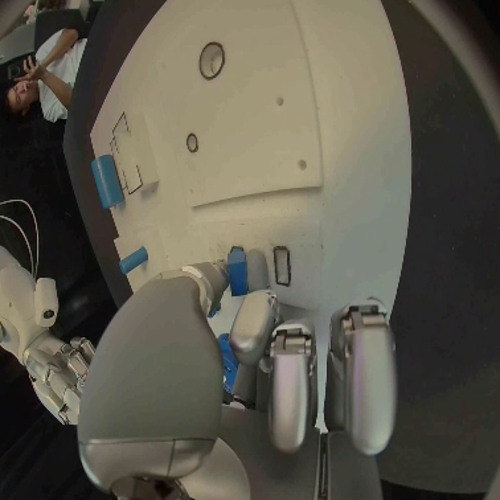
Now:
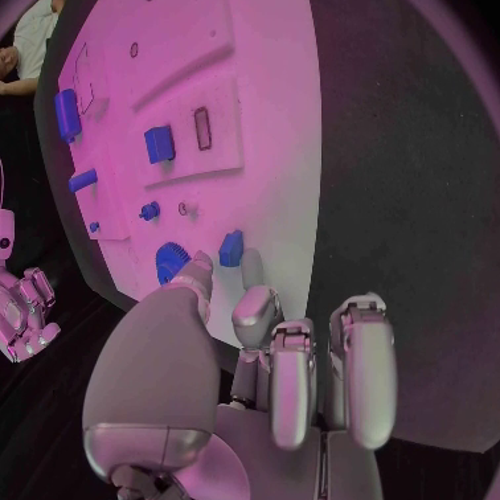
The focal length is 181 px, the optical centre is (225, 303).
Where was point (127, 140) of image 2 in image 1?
[185, 235]
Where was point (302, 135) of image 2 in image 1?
[377, 293]
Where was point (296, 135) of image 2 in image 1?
[372, 292]
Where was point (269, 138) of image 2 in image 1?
[346, 289]
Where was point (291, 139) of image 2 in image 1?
[367, 294]
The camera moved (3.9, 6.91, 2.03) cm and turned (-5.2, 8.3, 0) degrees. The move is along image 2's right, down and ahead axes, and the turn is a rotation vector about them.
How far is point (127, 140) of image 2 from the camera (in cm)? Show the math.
Match in image 1: (185, 235)
Lens distortion: too large to triangulate
Depth ≈ 15.0 cm
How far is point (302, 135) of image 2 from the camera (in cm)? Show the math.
Match in image 1: (377, 293)
Lens distortion: too large to triangulate
Depth ≈ 8.8 cm
